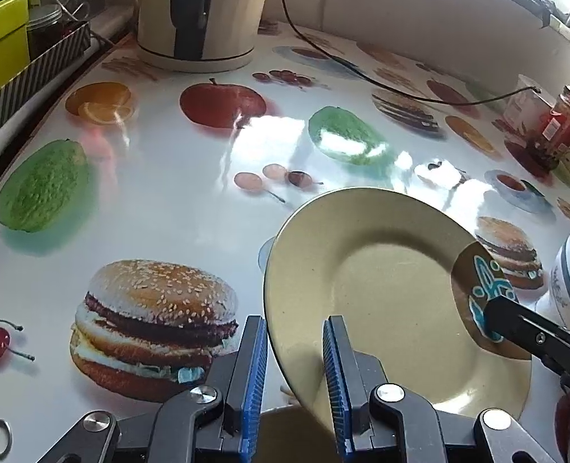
**Depth estimate for point column 547, row 9, please. Roughly is fine. Answer in a sentence.**
Point column 547, row 9 lies at roughly 42 cm from the camera.

**Compute the depth of point column 238, row 170 in camera coordinates. Roughly is fine. Answer in a sentence.**
Relative to the camera, point column 238, row 170 sits at a depth of 26 cm.

**What's the camera's distance to point column 417, row 129? Roughly is fine. Answer in a sentence.**
Seen from the camera, point column 417, row 129 lies at a depth of 38 cm.

**Distance, point column 417, row 129 to point column 360, row 433? Roughly is fine. Answer in a sentence.**
The estimated distance from point column 360, row 433 to point column 417, row 129 is 38 cm.

**What's the distance to point column 482, row 377 from the camera position? Roughly is fine. Answer in a sentence.**
The depth at point column 482, row 377 is 14 cm.

**Looking at this photo, what's the depth of point column 468, row 327? Roughly is fine. Answer in a sentence.**
Relative to the camera, point column 468, row 327 sits at a depth of 15 cm.

